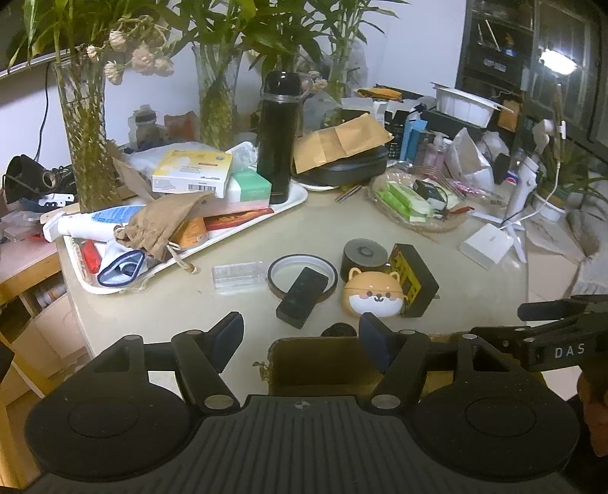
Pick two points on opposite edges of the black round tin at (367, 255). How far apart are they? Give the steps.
Real size: about 6.4 cm
Edges: (340, 263), (386, 250)
Size in the image = sqrt((386 - 340)^2 + (263 - 250)^2) = 48 px
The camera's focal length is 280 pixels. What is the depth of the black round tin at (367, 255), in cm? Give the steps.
Depth = focal length * real size / size in the image = 280 * 6.4 / 48 = 37.3 cm
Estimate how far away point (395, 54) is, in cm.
118.7
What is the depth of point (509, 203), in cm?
51.0
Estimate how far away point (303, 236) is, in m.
0.449
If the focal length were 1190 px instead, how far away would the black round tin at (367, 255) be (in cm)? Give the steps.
Depth = focal length * real size / size in the image = 1190 * 6.4 / 48 = 158.7 cm
